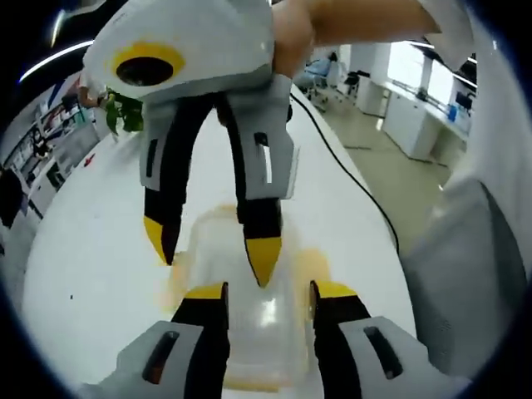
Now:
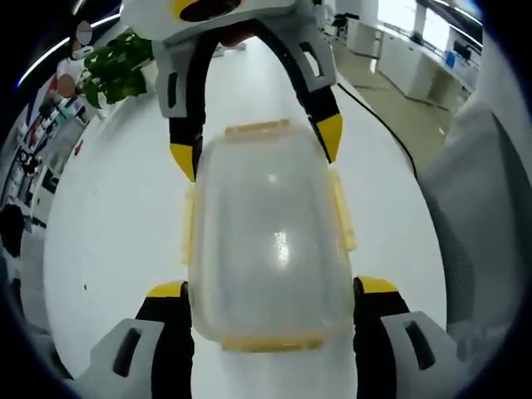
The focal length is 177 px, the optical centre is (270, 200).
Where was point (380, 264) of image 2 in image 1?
hidden
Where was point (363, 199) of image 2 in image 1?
[339, 278]
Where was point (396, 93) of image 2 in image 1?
[398, 154]
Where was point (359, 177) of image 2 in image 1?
[339, 257]
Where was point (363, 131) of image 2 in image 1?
[352, 210]
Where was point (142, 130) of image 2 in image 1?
hidden
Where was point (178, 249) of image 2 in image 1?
[166, 295]
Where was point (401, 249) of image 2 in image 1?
hidden
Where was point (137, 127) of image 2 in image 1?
hidden
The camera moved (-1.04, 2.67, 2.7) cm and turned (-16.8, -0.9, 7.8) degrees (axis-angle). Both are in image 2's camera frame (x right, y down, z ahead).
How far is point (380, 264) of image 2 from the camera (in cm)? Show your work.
Match in image 1: hidden, so can't triangulate
Depth by eye ~ 15.7 cm
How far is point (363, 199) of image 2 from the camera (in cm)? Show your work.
Match in image 1: (339, 278)
Lens distortion: too large to triangulate
Depth by eye ~ 19.1 cm
